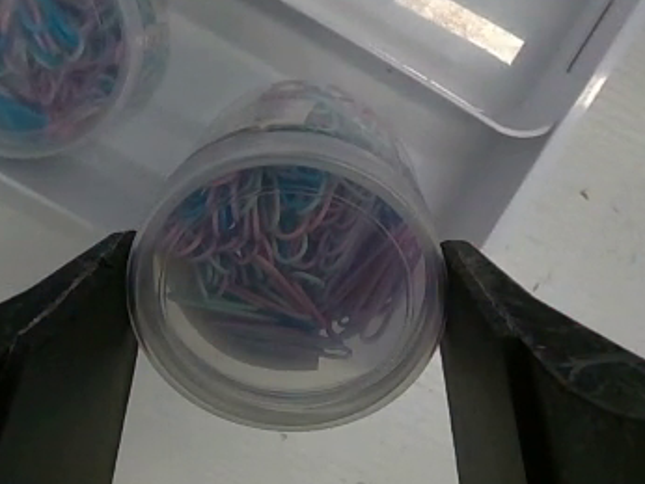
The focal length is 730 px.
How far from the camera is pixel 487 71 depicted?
0.755 ft

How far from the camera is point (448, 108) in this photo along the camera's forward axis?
0.769 feet

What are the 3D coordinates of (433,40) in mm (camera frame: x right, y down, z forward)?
(35, -64, 227)

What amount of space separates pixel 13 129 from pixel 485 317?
0.455 ft

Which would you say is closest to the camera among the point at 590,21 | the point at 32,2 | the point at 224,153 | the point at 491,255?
the point at 224,153

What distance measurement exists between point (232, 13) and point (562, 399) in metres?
0.181

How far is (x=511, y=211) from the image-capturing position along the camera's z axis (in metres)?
0.202

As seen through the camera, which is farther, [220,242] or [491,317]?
[220,242]

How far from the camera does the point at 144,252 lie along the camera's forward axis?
13.8cm

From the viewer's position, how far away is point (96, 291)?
117mm

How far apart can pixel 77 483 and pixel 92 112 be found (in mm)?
107

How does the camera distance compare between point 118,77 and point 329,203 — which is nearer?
point 329,203

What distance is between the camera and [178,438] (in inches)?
10.57

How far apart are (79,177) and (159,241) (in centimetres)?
11.3

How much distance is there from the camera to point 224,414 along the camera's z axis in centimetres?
14.6

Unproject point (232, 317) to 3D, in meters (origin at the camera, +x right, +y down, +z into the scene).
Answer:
(-0.018, 0.015, 0.148)

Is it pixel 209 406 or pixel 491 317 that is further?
pixel 209 406

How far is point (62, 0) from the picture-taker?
0.179 m

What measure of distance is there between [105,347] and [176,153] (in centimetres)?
12.5

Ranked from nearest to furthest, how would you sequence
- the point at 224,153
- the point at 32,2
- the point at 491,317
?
the point at 491,317, the point at 224,153, the point at 32,2

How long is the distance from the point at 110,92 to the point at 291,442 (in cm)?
14.5

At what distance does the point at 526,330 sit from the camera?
9.6 cm

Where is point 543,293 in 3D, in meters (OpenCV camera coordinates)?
(0.077, 0.017, 0.257)
